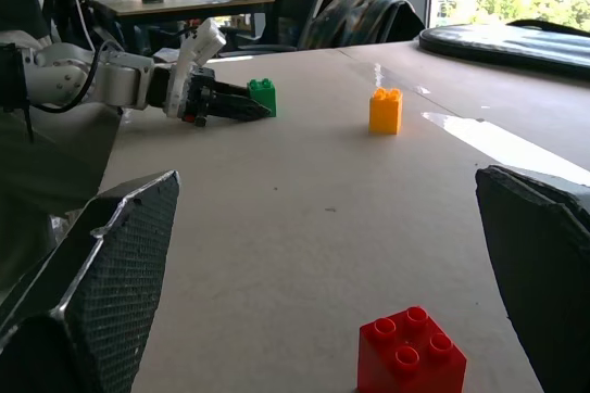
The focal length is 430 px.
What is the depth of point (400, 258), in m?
0.264
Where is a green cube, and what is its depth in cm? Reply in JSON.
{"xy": [263, 97], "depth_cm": 50.4}
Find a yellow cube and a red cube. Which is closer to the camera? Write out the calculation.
Yellow cube: pixel (385, 109), depth ≈ 43.6 cm
Red cube: pixel (413, 354), depth ≈ 16.1 cm
Comparison: 16.1 < 43.6
Closer to the camera: red cube
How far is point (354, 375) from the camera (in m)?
0.196
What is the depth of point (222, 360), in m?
0.208
